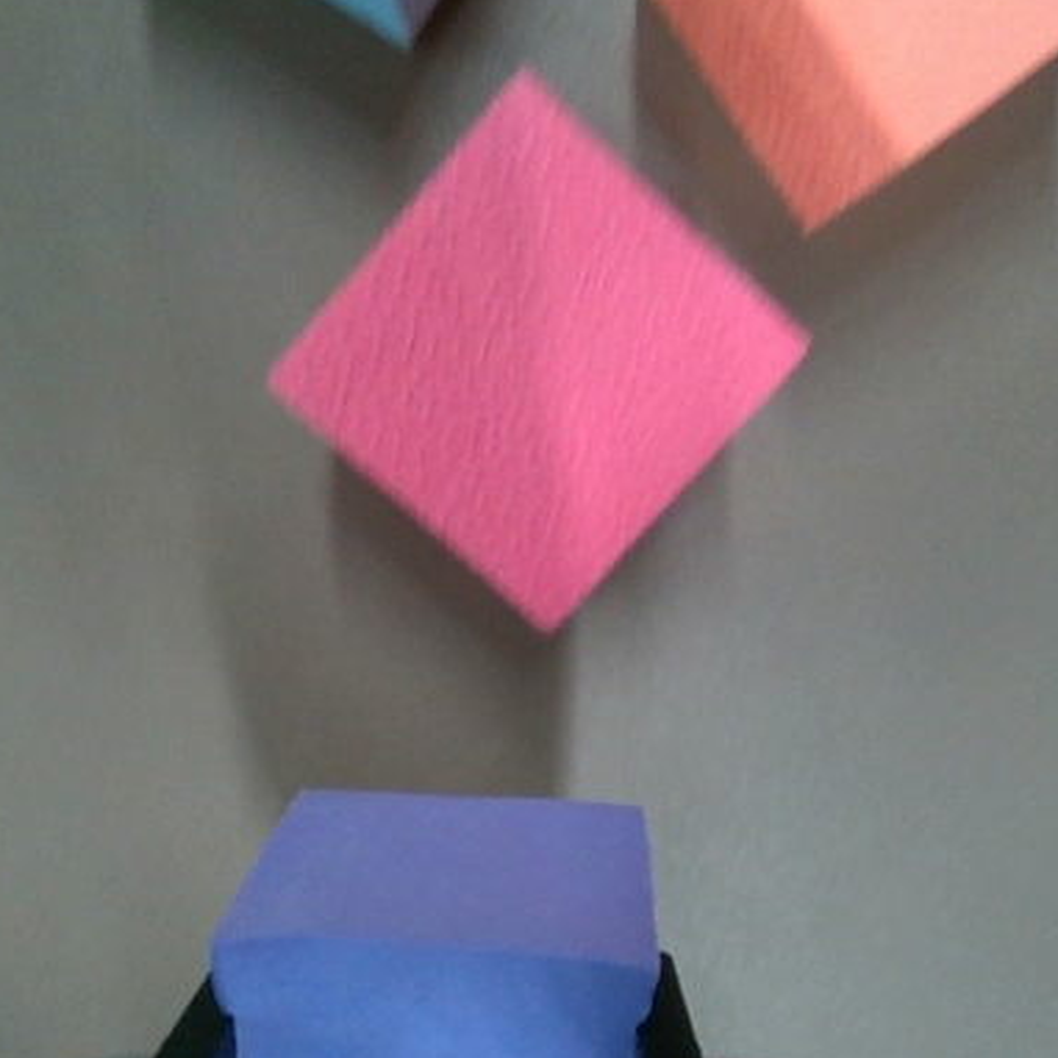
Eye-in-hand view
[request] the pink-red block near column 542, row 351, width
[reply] roughly 5.9cm
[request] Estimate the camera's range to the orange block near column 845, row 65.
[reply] It's roughly 15.8cm from the lens.
